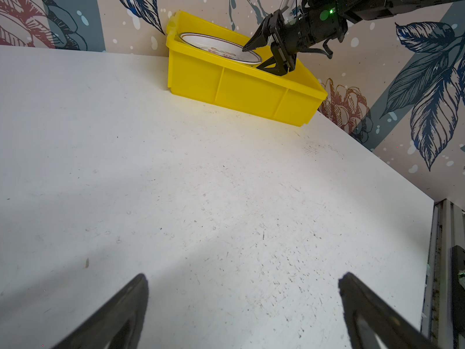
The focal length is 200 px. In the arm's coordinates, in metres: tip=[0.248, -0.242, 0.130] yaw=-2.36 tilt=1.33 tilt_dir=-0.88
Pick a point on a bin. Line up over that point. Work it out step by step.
Bin: at (237, 87)
Where the gripper would land: (197, 336)
Offset right in the image ≈ 0.007 m
Offset up in the image ≈ 0.388 m
Image right, in the arm's axes = (cos(yaw), sin(yaw)) = (cos(-2.36), sin(-2.36)) = (-0.710, -0.704)
Image up, in the arm's axes = (-sin(yaw), cos(yaw)) = (0.704, -0.710)
Move = offset right × image right + offset up × image up = 0.007 × (-0.710, -0.704) + 0.388 × (0.704, -0.710) = (0.268, -0.280) m
Goal = tip + move = (0.248, -0.242) + (0.268, -0.280) = (0.516, -0.522) m
Length of the move = √(0.268² + (-0.280)²) = 0.388 m
Lined up to begin with (within 0.02 m)? 0.388 ≥ 0.02, so no
